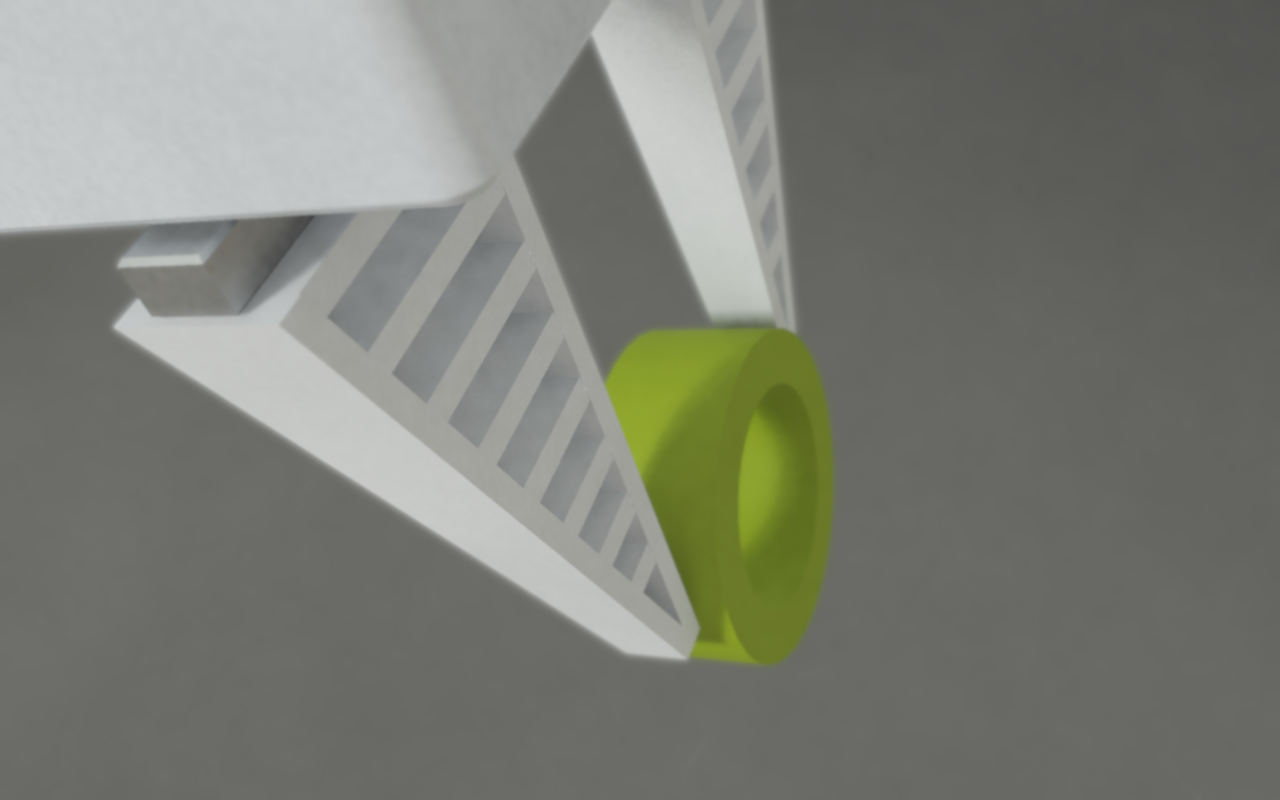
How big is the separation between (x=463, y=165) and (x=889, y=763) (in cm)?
33.6

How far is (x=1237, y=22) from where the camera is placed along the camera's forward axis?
59.7 centimetres

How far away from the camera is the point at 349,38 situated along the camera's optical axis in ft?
0.274

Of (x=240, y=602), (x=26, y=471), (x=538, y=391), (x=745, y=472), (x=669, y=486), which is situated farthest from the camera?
(x=26, y=471)

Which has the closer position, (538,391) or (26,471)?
(538,391)

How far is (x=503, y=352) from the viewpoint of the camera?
13.8 cm

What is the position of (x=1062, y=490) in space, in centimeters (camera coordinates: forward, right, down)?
(45.0, 13.9, 3.0)

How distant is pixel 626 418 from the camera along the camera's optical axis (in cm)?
18.1

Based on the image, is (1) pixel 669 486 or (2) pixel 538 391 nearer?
(2) pixel 538 391

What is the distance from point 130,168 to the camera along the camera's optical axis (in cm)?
9.9

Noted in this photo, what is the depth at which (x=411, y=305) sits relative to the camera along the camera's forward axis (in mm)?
117

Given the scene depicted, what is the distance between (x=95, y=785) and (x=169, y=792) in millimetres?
21

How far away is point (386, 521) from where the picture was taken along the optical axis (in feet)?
1.438

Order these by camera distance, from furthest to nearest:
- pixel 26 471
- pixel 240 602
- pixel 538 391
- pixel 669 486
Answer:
1. pixel 26 471
2. pixel 240 602
3. pixel 669 486
4. pixel 538 391

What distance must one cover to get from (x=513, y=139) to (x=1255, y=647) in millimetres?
390

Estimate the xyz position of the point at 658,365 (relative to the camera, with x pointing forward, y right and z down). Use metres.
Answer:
(0.185, 0.003, -0.005)

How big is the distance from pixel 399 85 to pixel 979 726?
35.4 centimetres

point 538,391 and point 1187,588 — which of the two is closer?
point 538,391

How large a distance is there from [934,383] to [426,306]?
37.7 cm

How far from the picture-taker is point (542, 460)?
0.457 feet

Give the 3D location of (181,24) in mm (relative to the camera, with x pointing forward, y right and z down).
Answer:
(87, -29, -24)

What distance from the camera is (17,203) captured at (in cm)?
10.7

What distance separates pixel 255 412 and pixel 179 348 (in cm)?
1.2
